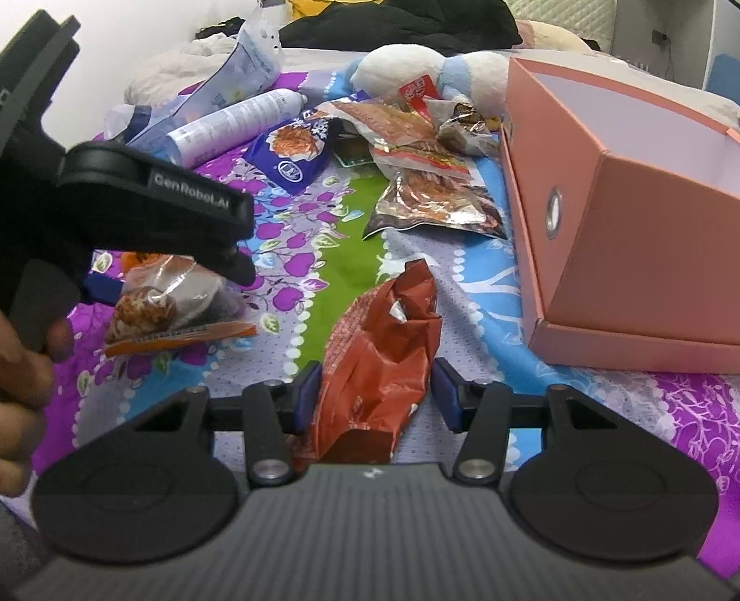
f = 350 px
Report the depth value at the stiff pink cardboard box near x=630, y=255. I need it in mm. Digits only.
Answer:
118
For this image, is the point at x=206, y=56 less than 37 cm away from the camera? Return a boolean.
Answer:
false
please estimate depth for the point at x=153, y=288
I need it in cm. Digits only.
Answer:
17.3
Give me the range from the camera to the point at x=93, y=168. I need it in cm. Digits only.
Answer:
7.6
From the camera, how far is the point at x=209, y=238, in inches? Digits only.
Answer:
4.9
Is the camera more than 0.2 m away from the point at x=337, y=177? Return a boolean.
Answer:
true
